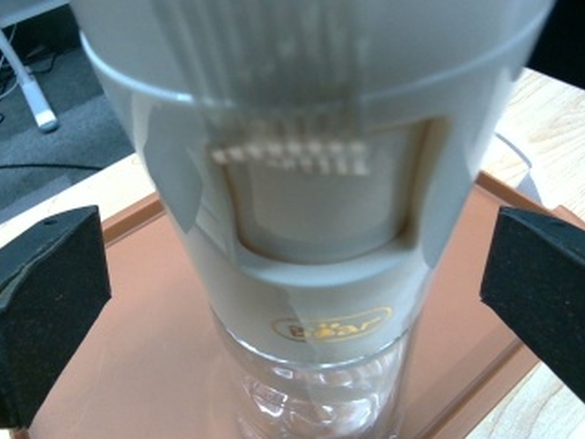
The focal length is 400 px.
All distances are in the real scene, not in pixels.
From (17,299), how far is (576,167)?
405mm

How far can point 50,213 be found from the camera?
338 mm

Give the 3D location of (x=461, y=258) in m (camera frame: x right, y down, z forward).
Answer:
(0.080, 0.019, 0.195)

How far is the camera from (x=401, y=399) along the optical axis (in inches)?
6.15

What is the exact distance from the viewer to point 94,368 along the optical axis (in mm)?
169

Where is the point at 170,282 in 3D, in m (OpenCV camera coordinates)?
(-0.061, 0.032, 0.194)

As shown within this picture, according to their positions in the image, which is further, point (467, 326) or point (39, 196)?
point (39, 196)

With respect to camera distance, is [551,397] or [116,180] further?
[116,180]

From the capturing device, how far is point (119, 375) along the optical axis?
16.7 centimetres

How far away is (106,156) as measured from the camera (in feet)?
4.361

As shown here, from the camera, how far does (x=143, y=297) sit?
19.0cm

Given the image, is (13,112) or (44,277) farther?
(13,112)

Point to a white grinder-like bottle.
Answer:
(313, 183)

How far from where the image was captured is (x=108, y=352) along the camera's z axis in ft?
0.569

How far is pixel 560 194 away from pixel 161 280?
31.2 centimetres

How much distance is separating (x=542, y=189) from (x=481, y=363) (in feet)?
0.737

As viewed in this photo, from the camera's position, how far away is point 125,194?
0.351 m

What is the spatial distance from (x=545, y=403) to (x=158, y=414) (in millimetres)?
216
